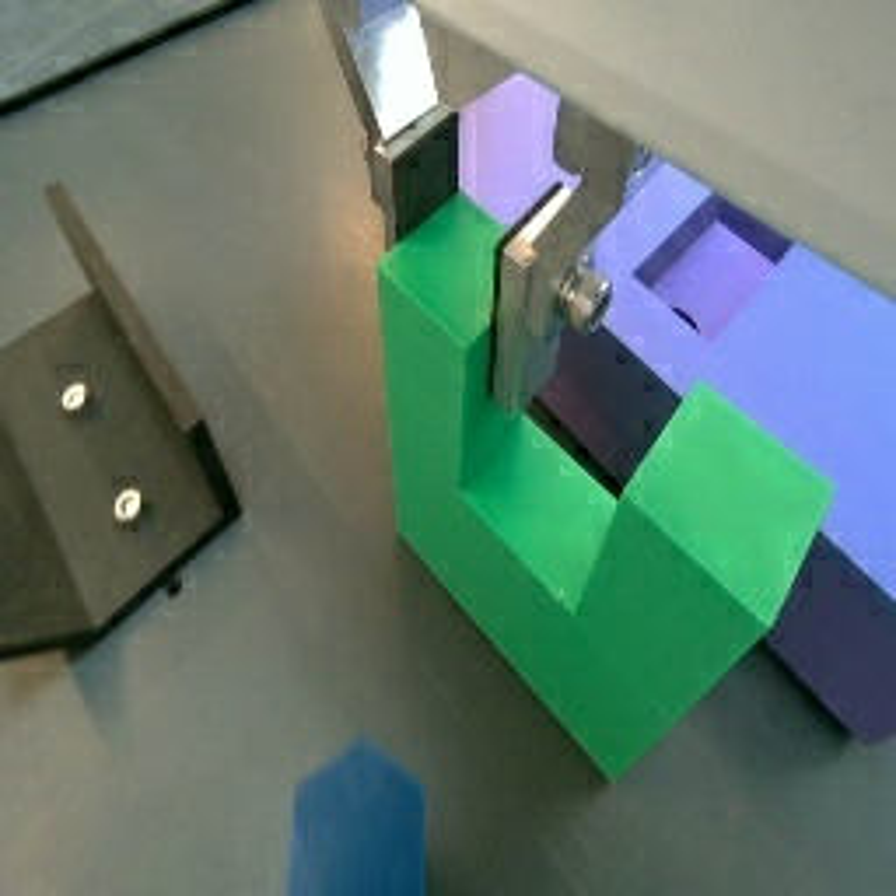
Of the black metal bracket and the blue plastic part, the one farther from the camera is the black metal bracket.
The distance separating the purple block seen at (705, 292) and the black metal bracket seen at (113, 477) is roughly two hundred forty-five millimetres.
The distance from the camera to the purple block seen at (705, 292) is two hundred twenty-five millimetres.
